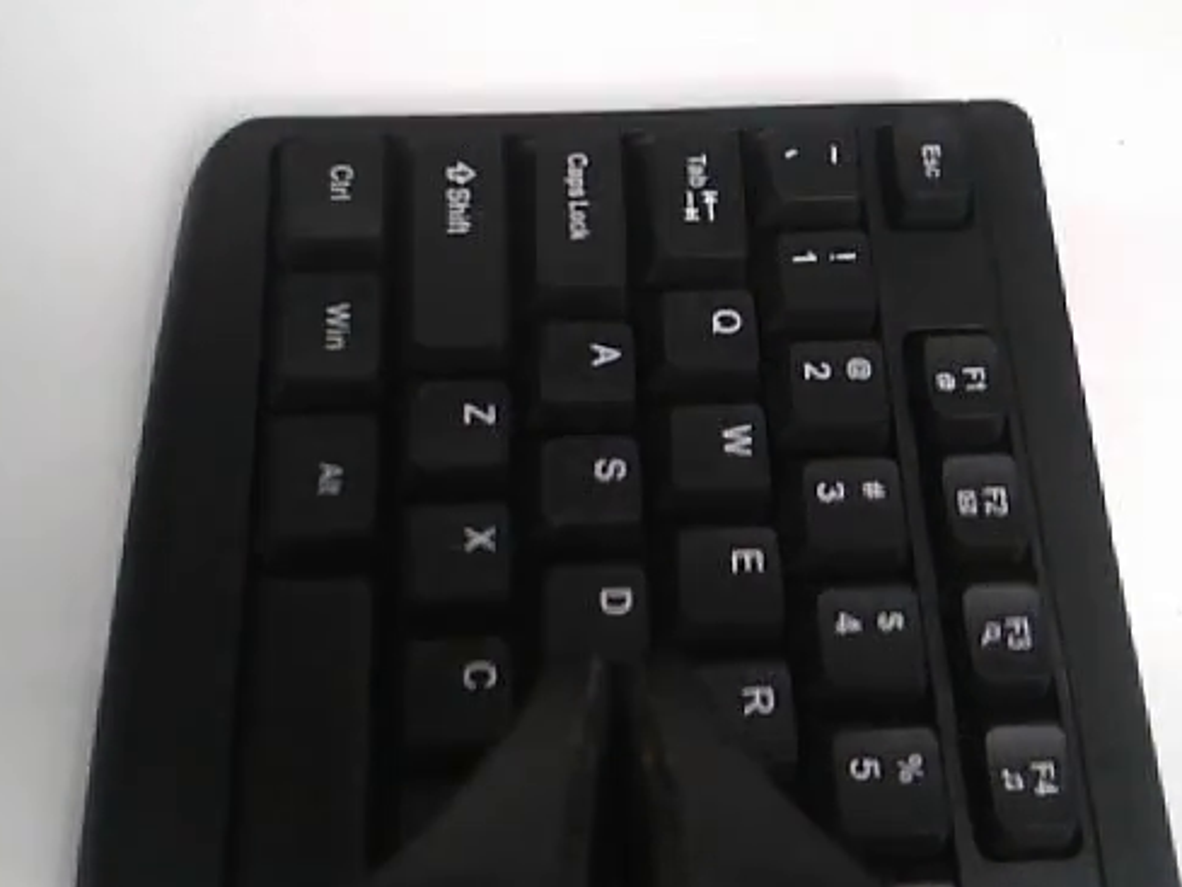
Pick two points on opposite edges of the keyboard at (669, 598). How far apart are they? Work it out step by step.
Physical span ~ 14.3 cm
Opposite edges: (118, 600), (1119, 598)
Span in pixels = sqrt((1119 - 118)**2 + (600 - 598)**2) = 1001 px
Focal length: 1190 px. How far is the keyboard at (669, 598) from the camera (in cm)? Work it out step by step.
Distance from the camera = focal length * physical span / span in pixels = 1190 * 14.3 / 1001 = 17.0 cm
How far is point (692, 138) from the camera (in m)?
0.193
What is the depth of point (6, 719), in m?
0.175
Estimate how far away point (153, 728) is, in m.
0.162
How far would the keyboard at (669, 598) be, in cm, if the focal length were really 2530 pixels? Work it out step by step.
Distance from the camera = focal length * physical span / span in pixels = 2530 * 14.3 / 1001 = 36.1 cm
